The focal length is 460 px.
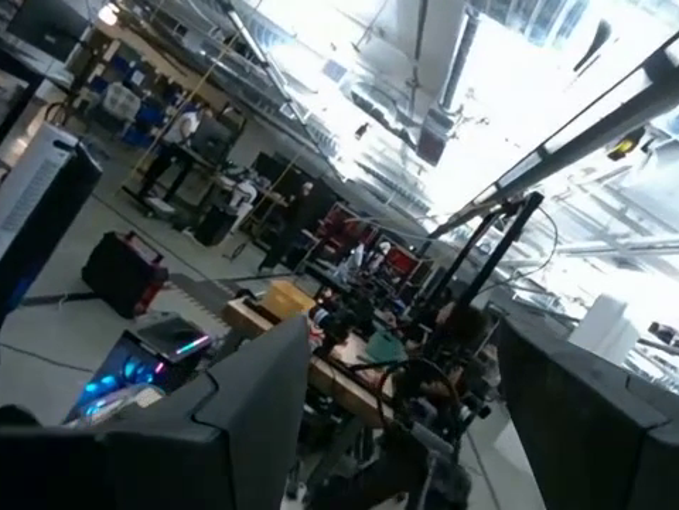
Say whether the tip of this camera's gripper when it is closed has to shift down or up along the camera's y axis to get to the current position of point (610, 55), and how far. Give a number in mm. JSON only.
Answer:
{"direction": "up", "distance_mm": 947}

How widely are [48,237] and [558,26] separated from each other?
2.490 metres

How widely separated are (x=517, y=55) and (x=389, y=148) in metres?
2.479

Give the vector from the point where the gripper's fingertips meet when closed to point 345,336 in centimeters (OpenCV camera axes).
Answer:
(1.3, 32.5, 183.7)

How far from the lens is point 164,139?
5355 millimetres

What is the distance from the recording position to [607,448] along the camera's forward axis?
0.064 meters

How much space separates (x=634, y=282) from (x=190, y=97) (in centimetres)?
539.7

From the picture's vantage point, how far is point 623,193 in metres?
3.923

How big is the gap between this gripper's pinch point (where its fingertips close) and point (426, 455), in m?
0.394

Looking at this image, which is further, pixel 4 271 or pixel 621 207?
pixel 621 207

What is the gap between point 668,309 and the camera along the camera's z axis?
461.2cm

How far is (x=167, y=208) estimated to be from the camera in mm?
5365

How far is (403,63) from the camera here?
14.610 ft

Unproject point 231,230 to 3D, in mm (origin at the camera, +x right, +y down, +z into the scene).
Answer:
(-1288, -296, 5594)

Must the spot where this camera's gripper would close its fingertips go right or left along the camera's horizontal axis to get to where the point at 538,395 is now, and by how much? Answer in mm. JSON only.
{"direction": "right", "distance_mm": 21}

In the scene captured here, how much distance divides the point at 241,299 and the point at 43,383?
3.249ft

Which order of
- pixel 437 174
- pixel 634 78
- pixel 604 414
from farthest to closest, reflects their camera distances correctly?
pixel 437 174 → pixel 634 78 → pixel 604 414

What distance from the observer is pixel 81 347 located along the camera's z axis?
8.148ft

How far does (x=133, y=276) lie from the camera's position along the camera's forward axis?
3.101 m

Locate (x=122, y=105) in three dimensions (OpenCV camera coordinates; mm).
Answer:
(-2369, -1635, 5154)

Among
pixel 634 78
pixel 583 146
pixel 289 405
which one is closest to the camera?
pixel 289 405

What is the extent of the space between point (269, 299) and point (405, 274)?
3.110 metres

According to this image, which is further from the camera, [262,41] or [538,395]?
[262,41]

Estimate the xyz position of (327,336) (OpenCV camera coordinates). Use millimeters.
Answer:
(-47, 340, 1922)

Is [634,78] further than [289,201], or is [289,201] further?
[289,201]

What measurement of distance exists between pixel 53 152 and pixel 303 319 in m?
2.666

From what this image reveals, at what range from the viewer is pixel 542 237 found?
200.34 inches
